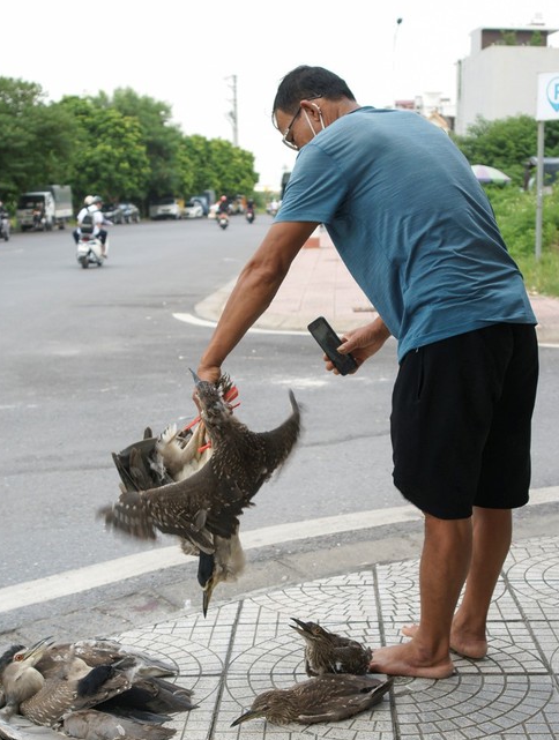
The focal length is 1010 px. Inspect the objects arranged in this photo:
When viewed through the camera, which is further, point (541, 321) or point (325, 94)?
point (541, 321)

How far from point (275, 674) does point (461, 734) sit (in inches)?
26.8

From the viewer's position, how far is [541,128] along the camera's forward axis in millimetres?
14939

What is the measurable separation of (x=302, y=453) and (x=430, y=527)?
3268mm

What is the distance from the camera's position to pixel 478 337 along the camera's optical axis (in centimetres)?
297

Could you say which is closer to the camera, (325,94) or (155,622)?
(325,94)

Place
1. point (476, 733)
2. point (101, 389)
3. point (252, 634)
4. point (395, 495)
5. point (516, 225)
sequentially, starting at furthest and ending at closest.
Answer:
point (516, 225) → point (101, 389) → point (395, 495) → point (252, 634) → point (476, 733)

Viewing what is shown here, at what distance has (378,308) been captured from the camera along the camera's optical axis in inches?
126

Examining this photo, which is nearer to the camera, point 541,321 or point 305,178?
point 305,178

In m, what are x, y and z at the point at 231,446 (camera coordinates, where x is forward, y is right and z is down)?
(2.98, -0.14, 0.22)

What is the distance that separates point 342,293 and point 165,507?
13.4m

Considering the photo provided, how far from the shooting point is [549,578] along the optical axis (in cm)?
409

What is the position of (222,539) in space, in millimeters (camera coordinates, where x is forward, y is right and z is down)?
(3036, -172, 509)

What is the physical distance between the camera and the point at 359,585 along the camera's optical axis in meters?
4.10

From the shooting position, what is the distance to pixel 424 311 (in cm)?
297

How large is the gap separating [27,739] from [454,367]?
164 centimetres

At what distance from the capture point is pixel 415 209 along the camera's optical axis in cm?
296

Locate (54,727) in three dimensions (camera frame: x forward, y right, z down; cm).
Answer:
(304, -67, 107)

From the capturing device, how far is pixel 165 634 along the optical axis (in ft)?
12.1

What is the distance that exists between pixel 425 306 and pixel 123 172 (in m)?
75.2

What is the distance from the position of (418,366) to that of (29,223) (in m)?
49.7

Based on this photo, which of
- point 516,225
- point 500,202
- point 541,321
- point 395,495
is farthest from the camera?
point 500,202

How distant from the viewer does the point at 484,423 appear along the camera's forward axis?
3.03 metres
